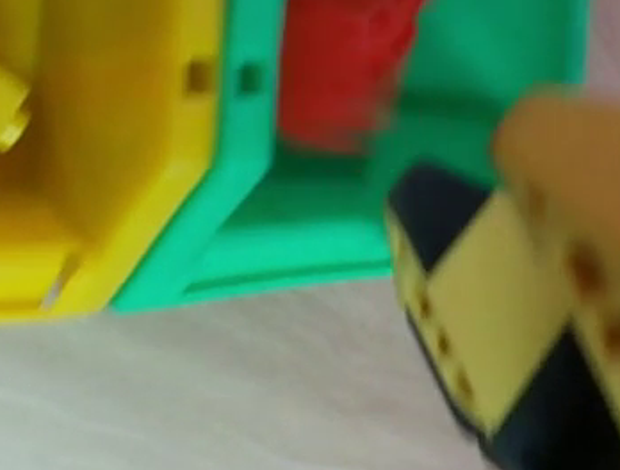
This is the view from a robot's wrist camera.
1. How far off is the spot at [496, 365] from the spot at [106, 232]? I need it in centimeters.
9.4 cm
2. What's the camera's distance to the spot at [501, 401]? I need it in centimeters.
17.2 cm
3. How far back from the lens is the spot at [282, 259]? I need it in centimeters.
20.0 cm
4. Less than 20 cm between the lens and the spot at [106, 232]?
yes
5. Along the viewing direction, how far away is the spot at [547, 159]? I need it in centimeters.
11.5 cm
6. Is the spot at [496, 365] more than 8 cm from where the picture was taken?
yes
